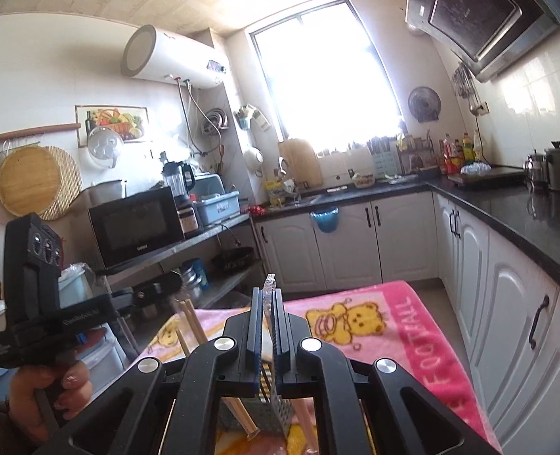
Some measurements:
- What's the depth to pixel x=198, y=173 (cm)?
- It's roughly 167.9 cm from the lens.
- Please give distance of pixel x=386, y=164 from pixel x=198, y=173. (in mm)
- About 1481 mm apart.
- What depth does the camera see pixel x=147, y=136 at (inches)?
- Its depth is about 57.0 in.
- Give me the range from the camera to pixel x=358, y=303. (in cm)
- Its depth is about 63.4 cm.
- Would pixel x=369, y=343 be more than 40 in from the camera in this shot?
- no
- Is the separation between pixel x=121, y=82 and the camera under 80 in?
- yes
